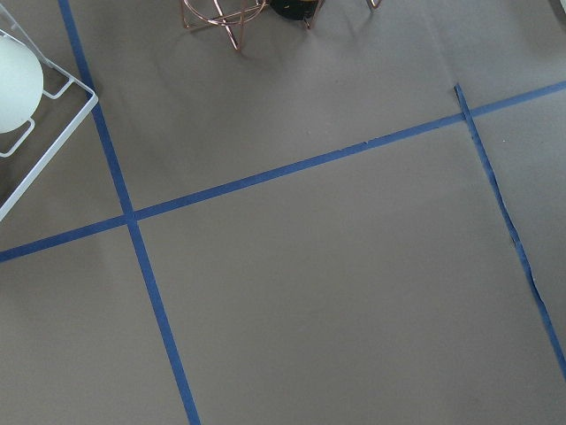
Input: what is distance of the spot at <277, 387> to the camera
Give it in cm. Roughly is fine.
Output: ~42 cm
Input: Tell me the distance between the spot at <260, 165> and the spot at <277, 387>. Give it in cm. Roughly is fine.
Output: ~23 cm
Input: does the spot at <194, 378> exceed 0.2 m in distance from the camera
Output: Yes
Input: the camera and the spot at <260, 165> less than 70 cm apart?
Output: Yes
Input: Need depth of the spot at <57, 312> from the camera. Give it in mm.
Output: ~394 mm
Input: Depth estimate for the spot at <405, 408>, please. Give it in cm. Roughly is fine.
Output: ~44 cm
